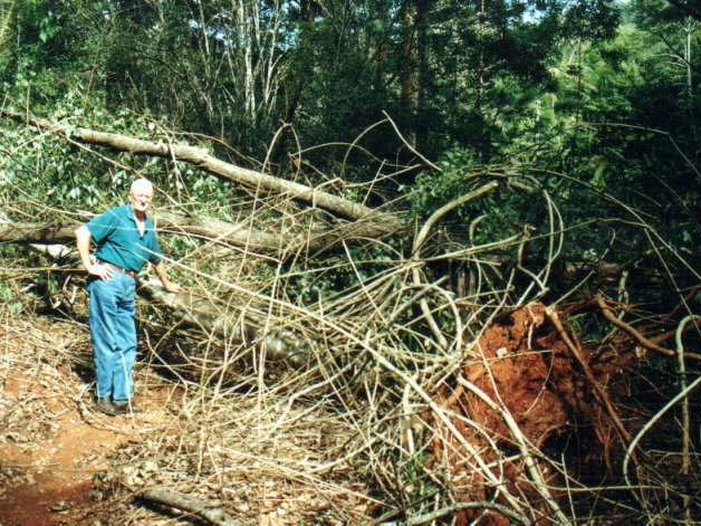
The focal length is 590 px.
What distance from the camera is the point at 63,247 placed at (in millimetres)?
5696

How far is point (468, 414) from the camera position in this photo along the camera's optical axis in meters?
3.51

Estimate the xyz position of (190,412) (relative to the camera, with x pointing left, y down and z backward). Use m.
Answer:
(1.11, 1.04, -4.14)

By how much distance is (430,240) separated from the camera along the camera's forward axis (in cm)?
518

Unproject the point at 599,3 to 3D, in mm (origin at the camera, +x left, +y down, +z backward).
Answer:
(-4622, -4796, -10938)

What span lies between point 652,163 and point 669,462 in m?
2.33

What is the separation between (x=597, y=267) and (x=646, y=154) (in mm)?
1074

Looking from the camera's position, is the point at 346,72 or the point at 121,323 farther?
the point at 346,72

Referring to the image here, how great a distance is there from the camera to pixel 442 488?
3102 mm

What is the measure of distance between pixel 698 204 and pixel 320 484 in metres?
3.32

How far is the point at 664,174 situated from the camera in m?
4.68

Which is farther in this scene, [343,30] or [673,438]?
[343,30]

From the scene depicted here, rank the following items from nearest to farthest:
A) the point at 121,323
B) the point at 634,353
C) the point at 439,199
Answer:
the point at 634,353 < the point at 121,323 < the point at 439,199

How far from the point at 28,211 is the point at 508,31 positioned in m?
8.90

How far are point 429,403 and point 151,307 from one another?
10.6 feet

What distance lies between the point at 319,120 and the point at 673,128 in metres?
7.21

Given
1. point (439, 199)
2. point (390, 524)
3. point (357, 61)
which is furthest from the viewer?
point (357, 61)

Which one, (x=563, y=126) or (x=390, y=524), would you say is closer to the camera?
(x=390, y=524)

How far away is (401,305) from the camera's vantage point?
13.5 feet

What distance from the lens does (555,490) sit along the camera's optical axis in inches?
130

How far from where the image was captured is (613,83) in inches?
574

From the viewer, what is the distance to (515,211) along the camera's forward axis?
16.0 feet

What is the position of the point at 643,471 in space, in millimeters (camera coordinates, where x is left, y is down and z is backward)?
(-1596, 1137, -3211)
